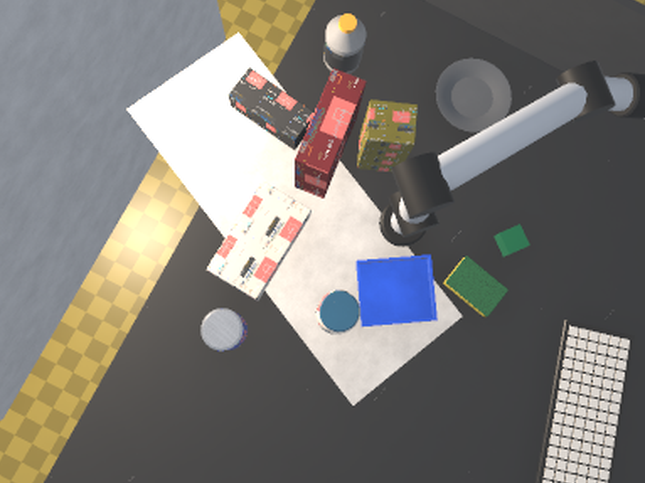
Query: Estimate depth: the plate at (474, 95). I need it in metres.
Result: Depth: 1.44 m.
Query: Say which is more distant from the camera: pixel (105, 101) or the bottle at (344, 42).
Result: Pixel (105, 101) is deeper.
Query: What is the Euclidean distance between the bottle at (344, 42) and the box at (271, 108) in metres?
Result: They're about 0.17 m apart.
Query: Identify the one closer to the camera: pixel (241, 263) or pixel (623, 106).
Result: The nearer one is pixel (623, 106).
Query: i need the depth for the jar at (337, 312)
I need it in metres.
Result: The jar at (337, 312) sits about 1.26 m away.
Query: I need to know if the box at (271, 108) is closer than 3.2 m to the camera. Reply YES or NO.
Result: YES.
